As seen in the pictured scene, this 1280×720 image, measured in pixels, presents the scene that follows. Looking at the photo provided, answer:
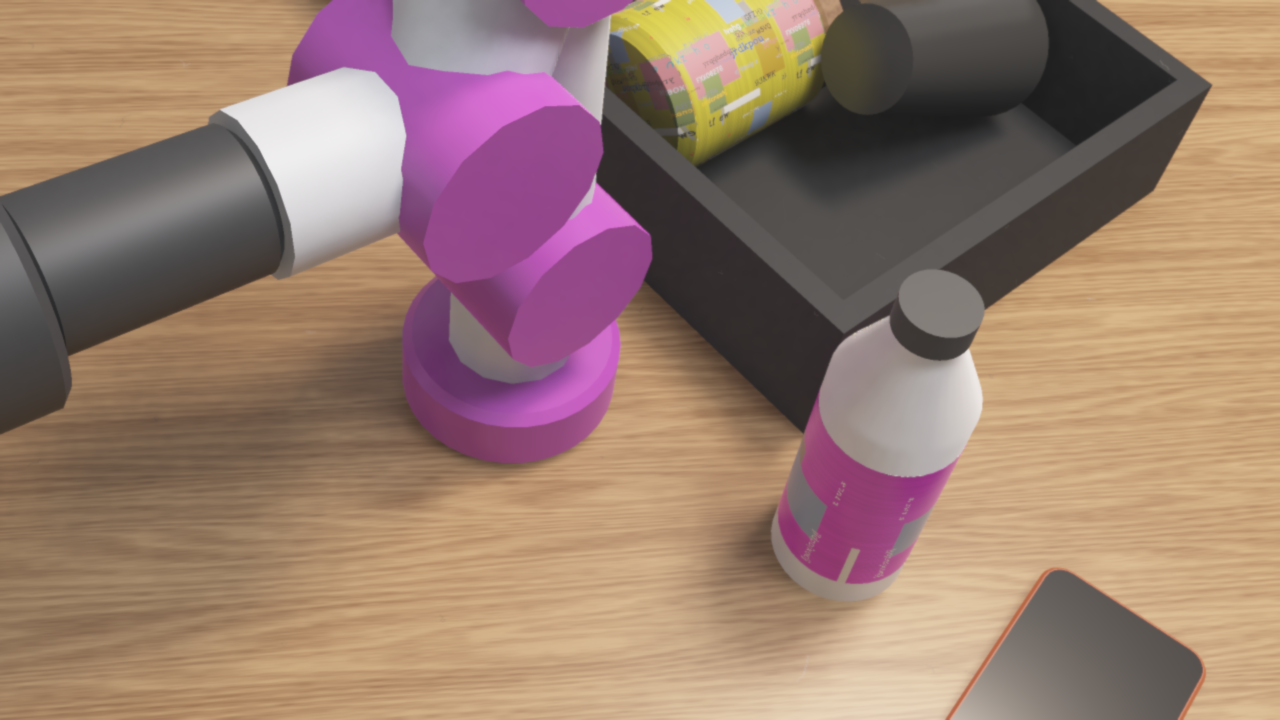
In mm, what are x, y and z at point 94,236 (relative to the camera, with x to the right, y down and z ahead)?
(-149, -34, 426)

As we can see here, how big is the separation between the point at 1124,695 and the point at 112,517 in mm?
412

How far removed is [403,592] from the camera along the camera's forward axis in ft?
2.039

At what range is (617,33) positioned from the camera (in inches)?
28.32

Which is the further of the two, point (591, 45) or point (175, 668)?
point (175, 668)

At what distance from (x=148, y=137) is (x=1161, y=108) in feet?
1.590

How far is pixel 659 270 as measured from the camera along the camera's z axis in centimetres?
71.9

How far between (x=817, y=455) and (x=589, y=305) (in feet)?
0.346

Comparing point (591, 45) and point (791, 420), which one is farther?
point (791, 420)

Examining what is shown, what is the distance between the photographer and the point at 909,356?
0.540m

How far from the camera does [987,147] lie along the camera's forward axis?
81.3 centimetres

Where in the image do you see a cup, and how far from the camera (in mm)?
(935, 56), 724 mm

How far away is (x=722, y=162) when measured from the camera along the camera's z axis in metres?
0.783

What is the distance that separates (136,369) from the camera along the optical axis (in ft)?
2.199

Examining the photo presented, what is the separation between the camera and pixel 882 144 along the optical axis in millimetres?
805

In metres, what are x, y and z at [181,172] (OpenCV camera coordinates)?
(-0.130, -0.053, 0.442)

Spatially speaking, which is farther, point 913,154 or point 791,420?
point 913,154

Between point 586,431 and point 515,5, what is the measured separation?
0.246 metres
